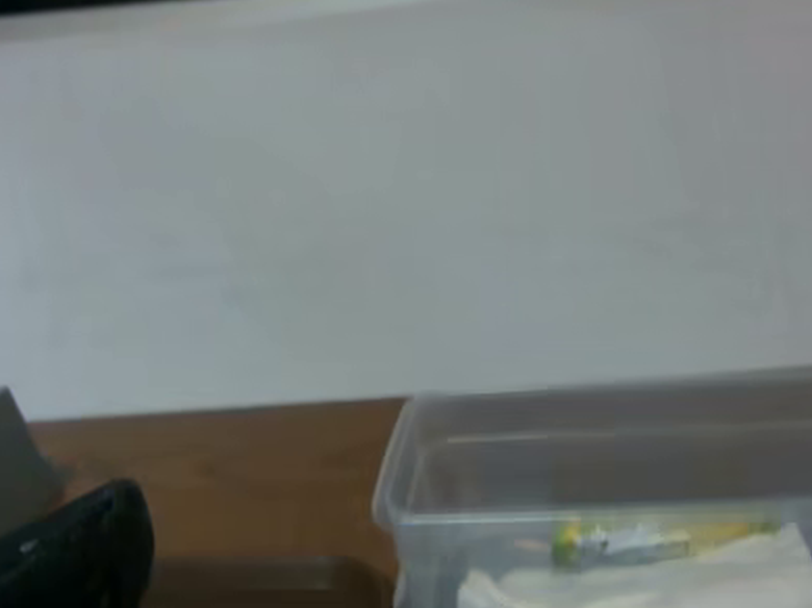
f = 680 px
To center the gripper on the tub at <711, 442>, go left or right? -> Right
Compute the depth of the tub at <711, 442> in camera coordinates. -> ~42.3 cm
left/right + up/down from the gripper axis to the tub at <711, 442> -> 14.6 cm to the right; 18.9 cm down
